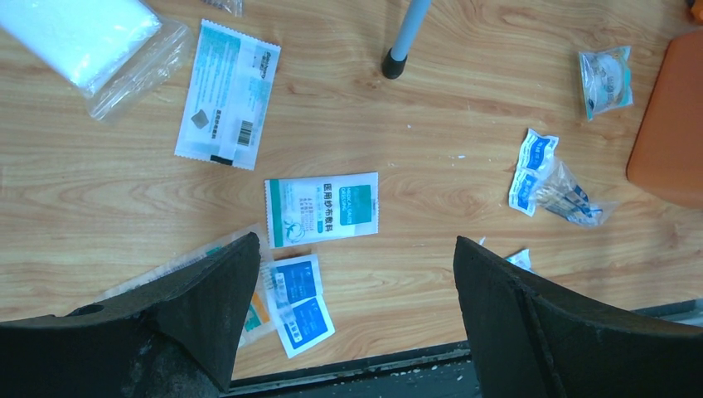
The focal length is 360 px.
Quick sanity check: the gauze bag seen at (x=91, y=37) more than 12 cm out from the camera? Answer yes or no. (Use "N/A" if it's out of view.)
=> Yes
Check if the surface at (x=581, y=70) is closer to camera than the surface at (x=503, y=359). Answer yes or no.
=> No
Depth of the surface at (x=441, y=264) from the viewer?
=> 38.5 cm
Is there a white packet in this image? Answer yes or no.
=> Yes
Which one is closer up, the white-and-teal packet seen at (x=322, y=208) or the surface at (x=70, y=162)? (Use "N/A" if it's out of view.)
=> The surface at (x=70, y=162)
